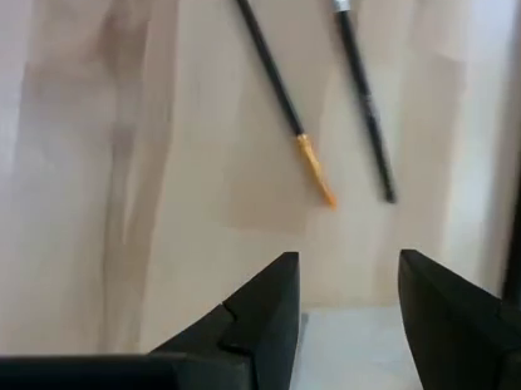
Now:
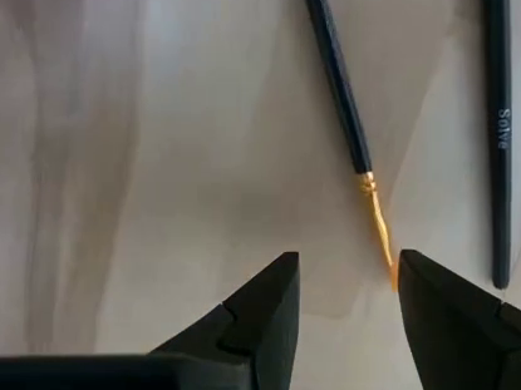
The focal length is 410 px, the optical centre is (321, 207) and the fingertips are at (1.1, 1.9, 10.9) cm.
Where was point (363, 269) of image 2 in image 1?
[309, 197]
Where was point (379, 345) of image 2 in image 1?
[328, 252]
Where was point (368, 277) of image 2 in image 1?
[312, 204]
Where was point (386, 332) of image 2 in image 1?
[330, 243]
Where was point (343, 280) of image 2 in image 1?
[297, 207]
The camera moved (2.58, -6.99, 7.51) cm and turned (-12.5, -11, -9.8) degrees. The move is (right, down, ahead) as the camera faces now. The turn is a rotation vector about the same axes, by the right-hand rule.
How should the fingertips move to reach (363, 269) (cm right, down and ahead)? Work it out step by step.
In image 1: (309, 197)
Lens distortion: small
Corrected for the turn = (309, 197) rotated by (12.5, 11, 9.8) degrees = (399, 110)
Parallax in y = 110 − 269 = -159 px
Pixels from centre = 110 − 207 = -97 px
Depth = (focal length × move down − pixels from centre × move ahead) / parallax = (410 × (-6.99) − (-97) × 7.51) / (-159) = (-2865.9 − (-728.47)) / (-159) = -2137.43 / (-159) = 13.4 cm
Right of the camera = (x − centre x) × depth / focal length = (363 − 321) × 13.4 / 410 = 1.4 cm
Down from the camera = (y − centre y) × depth / focal length = (269 − 207) × 13.4 / 410 = 2.0 cm
From the fingertips = (right, down, depth) − fingertips = (1.4, 2.0, 13.4) − (1.1, 1.9, 10.9) = (0.3, 0.1, 2.5) cm
Would closing now pinch that exact spot? no
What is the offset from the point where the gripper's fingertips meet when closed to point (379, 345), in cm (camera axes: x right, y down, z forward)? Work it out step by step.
In image 1: (328, 252)
Lens distortion: small
Corrected for the turn = (328, 252) rotated by (12.5, 11, 9.8) degrees = (408, 170)
Parallax in y = 170 − 345 = -175 px
Pixels from centre = 170 − 207 = -37 px
Depth = (focal length × move down − pixels from centre × move ahead) / parallax = (410 × (-6.99) − (-37) × 7.51) / (-175) = (-2865.9 − (-277.87)) / (-175) = -2588.03 / (-175) = 14.8 cm
Right of the camera = (x − centre x) × depth / focal length = (379 − 321) × 14.8 / 410 = 2.1 cm
Down from the camera = (y − centre y) × depth / focal length = (345 − 207) × 14.8 / 410 = 5.0 cm
From the fingertips = (right, down, depth) − fingertips = (2.1, 5.0, 14.8) − (1.1, 1.9, 10.9) = (1.0, 3.1, 3.9) cm
Would closing now pinch that exact spot? no
